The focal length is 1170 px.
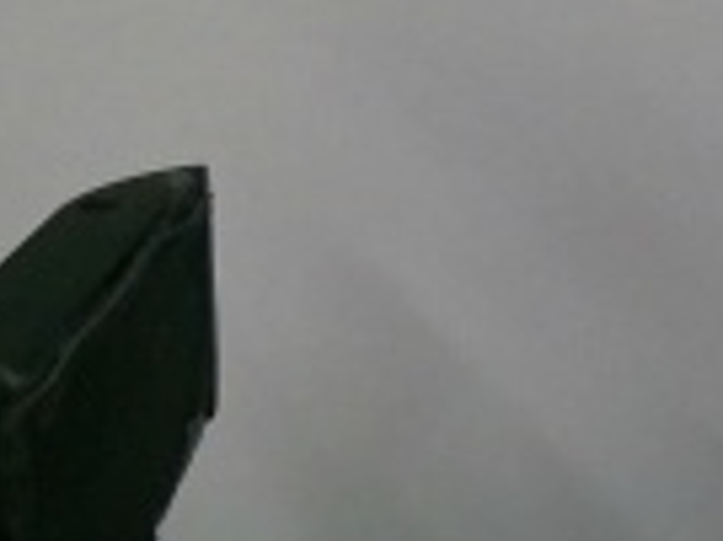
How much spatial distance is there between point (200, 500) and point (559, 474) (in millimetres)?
41

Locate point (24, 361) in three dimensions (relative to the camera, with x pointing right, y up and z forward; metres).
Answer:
(-0.019, -0.005, 0.071)

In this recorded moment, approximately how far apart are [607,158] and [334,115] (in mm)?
39

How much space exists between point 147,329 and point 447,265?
70mm

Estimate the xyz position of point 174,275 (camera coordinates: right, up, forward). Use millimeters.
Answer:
(-14, 0, 90)

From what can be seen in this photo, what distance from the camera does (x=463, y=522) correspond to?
0.436 feet

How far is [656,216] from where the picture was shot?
0.149m

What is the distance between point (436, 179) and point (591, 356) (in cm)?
3.3

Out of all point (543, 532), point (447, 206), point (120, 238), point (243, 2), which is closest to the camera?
point (120, 238)

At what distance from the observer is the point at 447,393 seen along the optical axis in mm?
141

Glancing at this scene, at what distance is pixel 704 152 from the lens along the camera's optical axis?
153 millimetres

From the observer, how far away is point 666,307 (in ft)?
0.464

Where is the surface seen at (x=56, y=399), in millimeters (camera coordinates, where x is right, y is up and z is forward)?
(-17, -7, 71)

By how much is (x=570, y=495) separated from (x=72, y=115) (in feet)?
0.299

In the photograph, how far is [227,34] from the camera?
0.177 meters

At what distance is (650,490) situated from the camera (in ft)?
0.429

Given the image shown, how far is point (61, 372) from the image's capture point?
71mm

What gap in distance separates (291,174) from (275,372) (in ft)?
0.097

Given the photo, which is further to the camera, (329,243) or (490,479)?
(329,243)

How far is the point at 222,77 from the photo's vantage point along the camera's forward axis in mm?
173

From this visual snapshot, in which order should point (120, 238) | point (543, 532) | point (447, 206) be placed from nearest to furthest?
point (120, 238)
point (543, 532)
point (447, 206)

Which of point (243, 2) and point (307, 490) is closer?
point (307, 490)
